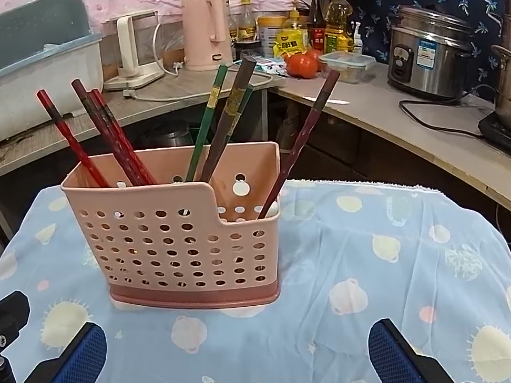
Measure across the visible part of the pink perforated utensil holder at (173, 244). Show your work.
True span ≈ 15.9 cm
Opposite edges: (168, 147), (179, 308)
Span in pixels = √((179 − 168)² + (308 − 147)²) = 161 px
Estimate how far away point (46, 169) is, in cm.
66.3
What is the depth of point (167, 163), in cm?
29.1
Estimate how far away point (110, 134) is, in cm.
25.9
